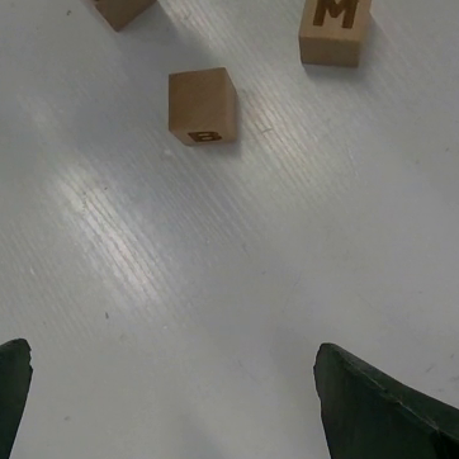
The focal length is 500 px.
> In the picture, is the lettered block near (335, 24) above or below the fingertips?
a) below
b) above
b) above
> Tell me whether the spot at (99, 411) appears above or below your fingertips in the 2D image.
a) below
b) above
a) below
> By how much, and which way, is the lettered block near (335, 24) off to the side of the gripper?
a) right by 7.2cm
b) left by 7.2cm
a) right by 7.2cm
